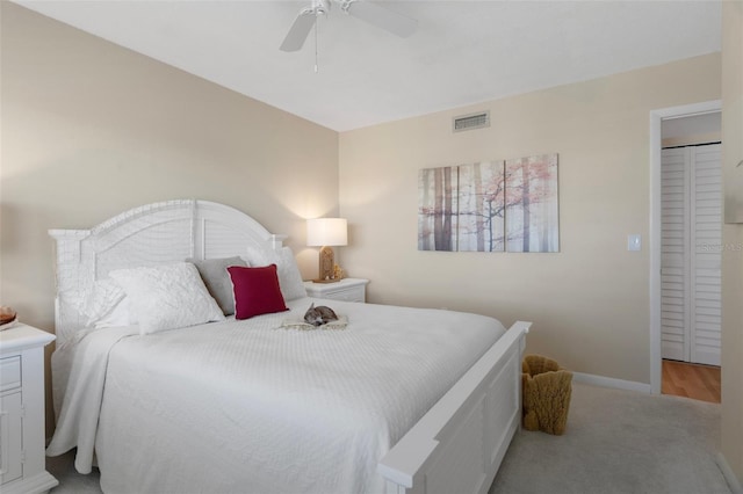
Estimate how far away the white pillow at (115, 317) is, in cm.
218.4
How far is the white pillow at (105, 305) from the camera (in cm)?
221.9
